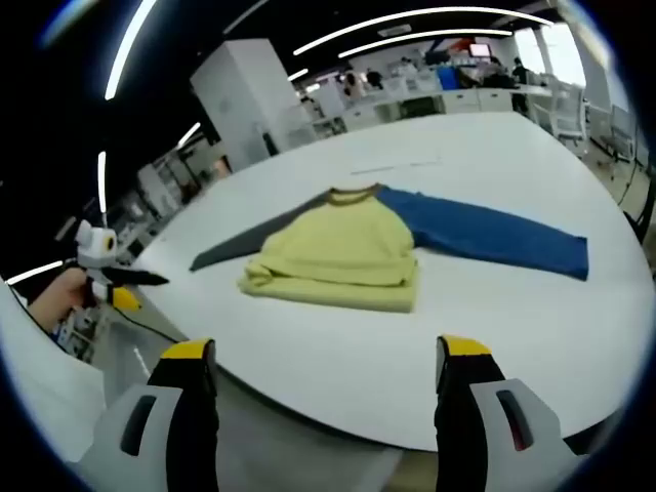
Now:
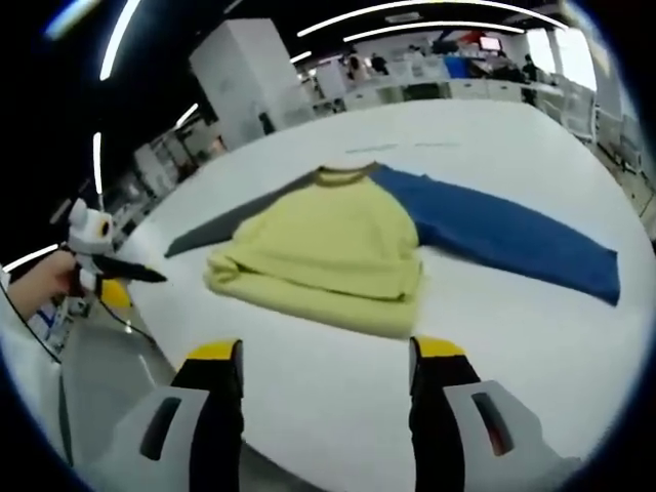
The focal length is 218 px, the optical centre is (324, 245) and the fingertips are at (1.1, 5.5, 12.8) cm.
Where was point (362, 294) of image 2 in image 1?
[373, 284]
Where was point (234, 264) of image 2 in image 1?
[267, 271]
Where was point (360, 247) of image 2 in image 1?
[369, 251]
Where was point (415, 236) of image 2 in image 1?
[411, 240]
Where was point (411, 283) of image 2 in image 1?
[409, 272]
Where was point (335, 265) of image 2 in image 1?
[350, 265]
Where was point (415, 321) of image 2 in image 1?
[414, 299]
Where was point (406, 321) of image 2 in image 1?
[408, 300]
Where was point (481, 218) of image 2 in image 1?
[464, 223]
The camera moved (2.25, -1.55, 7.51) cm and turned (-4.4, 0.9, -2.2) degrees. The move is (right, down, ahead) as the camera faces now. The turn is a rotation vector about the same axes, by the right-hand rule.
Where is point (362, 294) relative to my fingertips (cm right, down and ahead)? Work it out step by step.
Match in image 1: (373, 284)
Lens distortion: small
Corrected for the turn = (373, 284) rotated by (4.4, -0.9, 2.2) degrees = (368, 269)
Shift in y = 269 − 294 = -25 px
Pixels from centre = 269 − 245 = 24 px
Depth = (focal length × move down − pixels from centre × move ahead) ÷ shift = (218 × (-1.55) − 24 × 7.51) ÷ (-25) = (-337.9 − 180.24) ÷ (-25) = -518.14 ÷ (-25) = 20.7 cm
Right of the camera ≈ 3.7 cm
Down from the camera ≈ 4.8 cm
Offset = (right, down, depth) − fingertips = (3.7, 4.8, 20.7) − (1.1, 5.5, 12.8) = (2.6, -0.7, 7.9) cm
Between the fingers? no
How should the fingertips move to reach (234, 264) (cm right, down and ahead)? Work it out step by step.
Match in image 1: (267, 271)
Lens distortion: too large to triangulate
Depth ≈ 30.1 cm
Right of the camera ≈ -13.3 cm
Down from the camera ≈ 2.8 cm
Offset = (right, down, depth) − fingertips = (-13.3, 2.8, 30.1) − (1.1, 5.5, 12.8) = (-14.4, -2.7, 17.3) cm
Between the fingers? no
